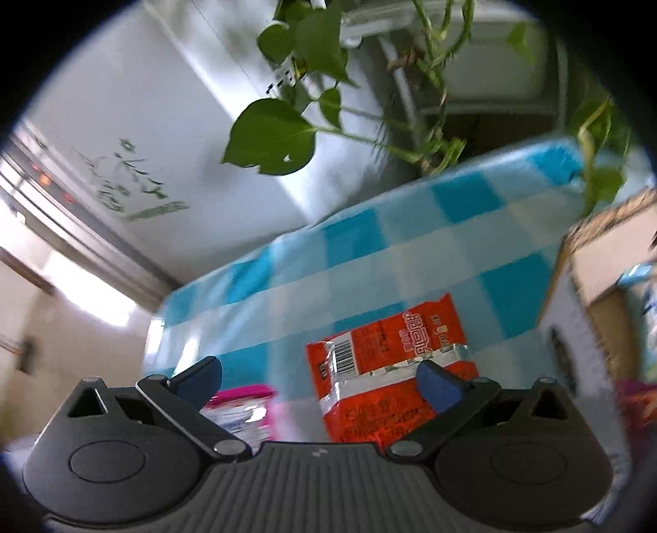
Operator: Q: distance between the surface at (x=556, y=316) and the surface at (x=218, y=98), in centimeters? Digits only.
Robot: 24.8
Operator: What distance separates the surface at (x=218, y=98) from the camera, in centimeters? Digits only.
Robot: 18.3
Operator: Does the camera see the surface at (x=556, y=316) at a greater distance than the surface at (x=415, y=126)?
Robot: no
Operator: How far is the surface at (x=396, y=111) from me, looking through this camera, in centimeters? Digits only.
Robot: 41.9
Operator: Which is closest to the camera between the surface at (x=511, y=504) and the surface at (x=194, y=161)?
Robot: surface at (x=511, y=504)
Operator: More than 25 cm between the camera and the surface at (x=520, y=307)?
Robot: no
